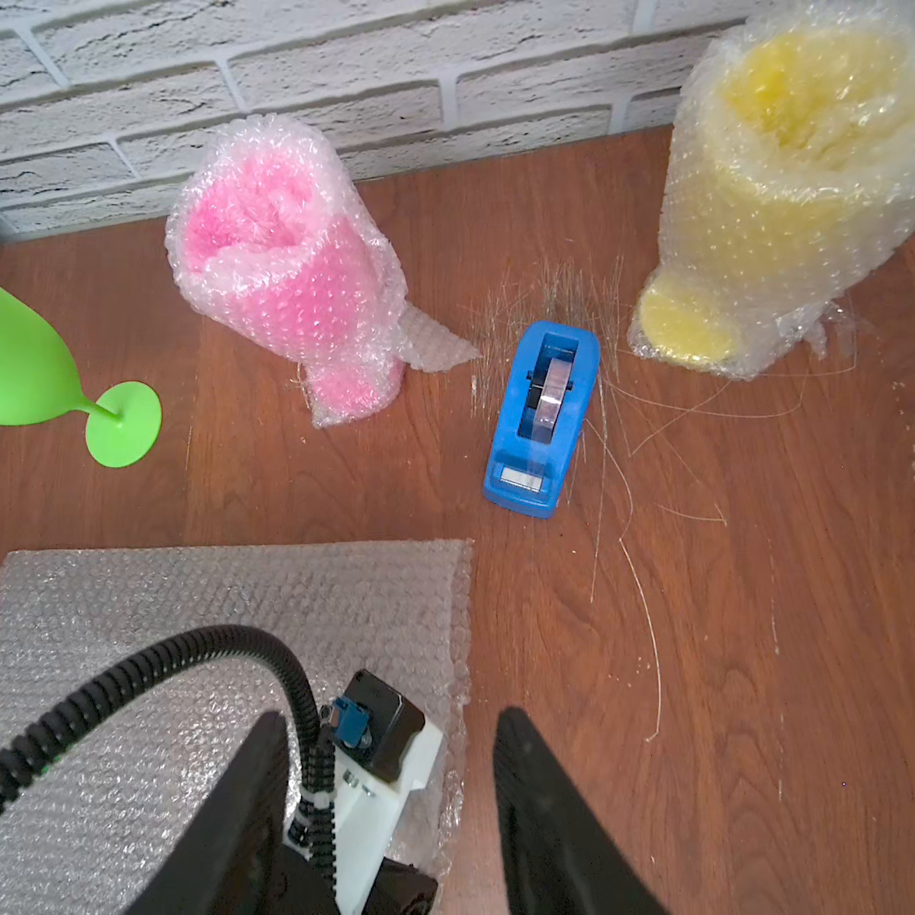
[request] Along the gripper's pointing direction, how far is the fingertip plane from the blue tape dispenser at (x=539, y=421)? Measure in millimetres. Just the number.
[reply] 246
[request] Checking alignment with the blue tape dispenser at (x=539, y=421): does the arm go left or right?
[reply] right
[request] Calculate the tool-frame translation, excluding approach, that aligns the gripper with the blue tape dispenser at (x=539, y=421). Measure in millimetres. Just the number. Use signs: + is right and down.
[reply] (91, 46)
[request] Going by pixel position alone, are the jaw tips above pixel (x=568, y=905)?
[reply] yes
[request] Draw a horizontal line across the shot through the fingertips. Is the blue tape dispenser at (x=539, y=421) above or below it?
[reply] above
